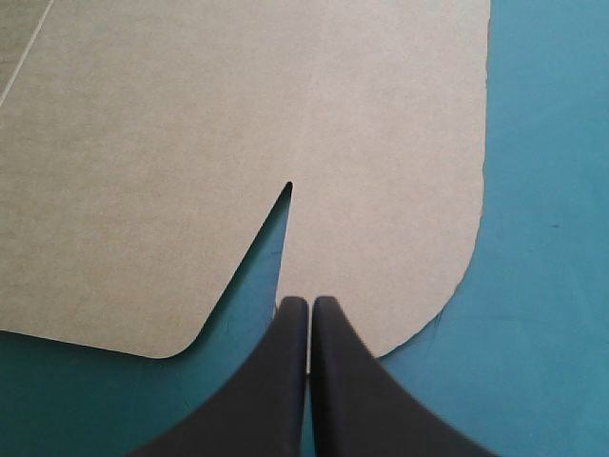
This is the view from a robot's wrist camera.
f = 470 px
In camera coordinates, the spot at (461, 67) has a depth of 27.2 cm.
In this image, the depth of the V-shaped notch located at (276, 229) is roughly 24.0 cm.
The spot at (223, 319) lies at roughly 22.5 cm from the camera.
Along the camera's viewing axis, the spot at (511, 336) is 21.6 cm out.
Comparing the spot at (427, 381) and the spot at (517, 183), the more distant object is the spot at (517, 183).
Comparing the spot at (461, 381) and the spot at (442, 60), the more distant object is the spot at (442, 60).
